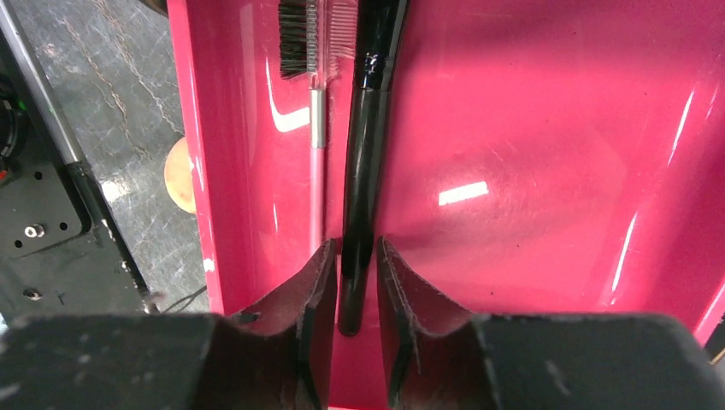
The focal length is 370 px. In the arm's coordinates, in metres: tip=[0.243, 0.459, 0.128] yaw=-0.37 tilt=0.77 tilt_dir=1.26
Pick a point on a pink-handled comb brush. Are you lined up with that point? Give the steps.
Pink-handled comb brush: at (315, 171)
Where the gripper would land if lowered vertically: (356, 247)
Offset right in the picture: about -0.015 m
Offset up in the picture: about 0.031 m
Picture right, in the arm's axes = (cos(yaw), sin(yaw)) = (cos(-0.37), sin(-0.37)) = (0.932, -0.362)
Picture up, in the arm's axes = (-sin(yaw), cos(yaw)) = (0.362, 0.932)
Move = offset right * picture right + offset up * picture up = -0.015 * (0.932, -0.362) + 0.031 * (0.362, 0.932) = (-0.003, 0.034) m
Goal = tip + move = (0.243, 0.459) + (-0.003, 0.034) = (0.240, 0.493) m
Length of the move = sqrt((-0.003)^2 + 0.034^2) = 0.034 m
Lined up (within 0.02 m)? 0.034 >= 0.02, so no
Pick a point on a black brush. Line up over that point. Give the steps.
Black brush: at (362, 163)
Where the gripper would land if lowered vertically: (356, 247)
Offset right in the picture: about 0.003 m
Offset up in the picture: about 0.033 m
Picture right, in the arm's axes = (cos(yaw), sin(yaw)) = (cos(-0.37), sin(-0.37)) = (0.932, -0.362)
Picture up, in the arm's axes = (-sin(yaw), cos(yaw)) = (0.362, 0.932)
Move = offset right * picture right + offset up * picture up = 0.003 * (0.932, -0.362) + 0.033 * (0.362, 0.932) = (0.015, 0.030) m
Goal = tip + move = (0.243, 0.459) + (0.015, 0.030) = (0.258, 0.489) m
Length of the move = sqrt(0.015^2 + 0.030^2) = 0.034 m
Lined up before the move (within 0.02 m)? 0.034 >= 0.02, so no
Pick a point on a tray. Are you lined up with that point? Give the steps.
Tray: at (530, 171)
Where the gripper would land if lowered vertically: (356, 247)
Offset right in the picture: about 0.064 m
Offset up in the picture: about 0.031 m
Picture right, in the arm's axes = (cos(yaw), sin(yaw)) = (cos(-0.37), sin(-0.37)) = (0.932, -0.362)
Picture up, in the arm's axes = (-sin(yaw), cos(yaw)) = (0.362, 0.932)
Move = offset right * picture right + offset up * picture up = 0.064 * (0.932, -0.362) + 0.031 * (0.362, 0.932) = (0.071, 0.006) m
Goal = tip + move = (0.243, 0.459) + (0.071, 0.006) = (0.314, 0.465) m
Length of the move = sqrt(0.071^2 + 0.006^2) = 0.071 m
Lined up (within 0.02 m)? 0.071 >= 0.02, so no
